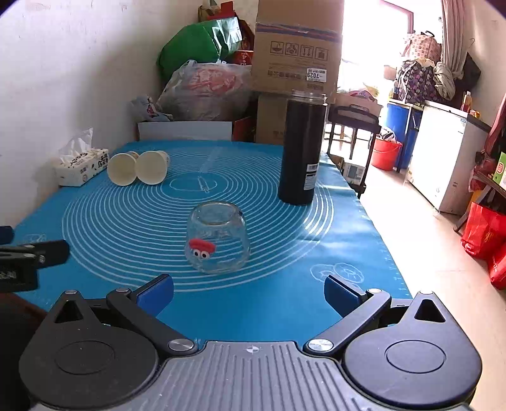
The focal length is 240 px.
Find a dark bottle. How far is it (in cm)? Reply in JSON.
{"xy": [306, 109], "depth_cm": 31.7}
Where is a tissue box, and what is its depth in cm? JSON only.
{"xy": [87, 164], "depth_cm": 43.1}
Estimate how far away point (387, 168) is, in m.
2.03
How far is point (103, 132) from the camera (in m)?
0.57
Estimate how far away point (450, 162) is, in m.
1.25
